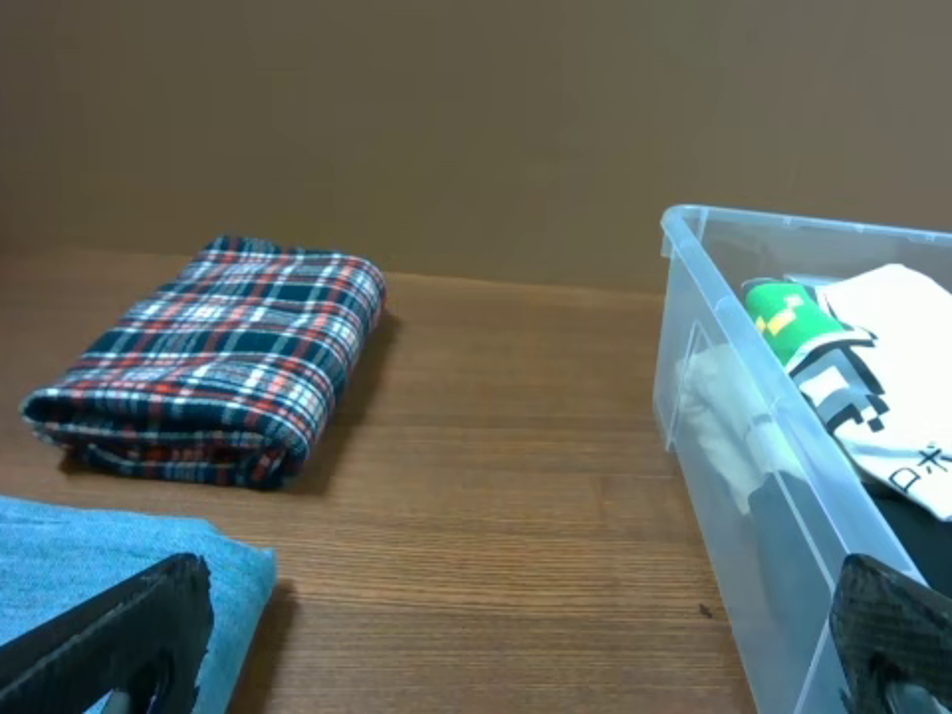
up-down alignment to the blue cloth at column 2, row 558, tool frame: Down by 10 cm
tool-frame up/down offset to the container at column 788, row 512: Down by 7 cm
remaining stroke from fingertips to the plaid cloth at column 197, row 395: 21 cm
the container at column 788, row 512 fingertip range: 16 cm
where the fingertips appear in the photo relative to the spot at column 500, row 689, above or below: Above
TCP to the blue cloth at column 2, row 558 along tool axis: 11 cm
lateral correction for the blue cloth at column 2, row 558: Left by 19 cm
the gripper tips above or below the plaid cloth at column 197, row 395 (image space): Below
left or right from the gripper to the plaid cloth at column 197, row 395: Left
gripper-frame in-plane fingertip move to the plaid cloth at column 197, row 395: Left by 16 cm, down by 9 cm
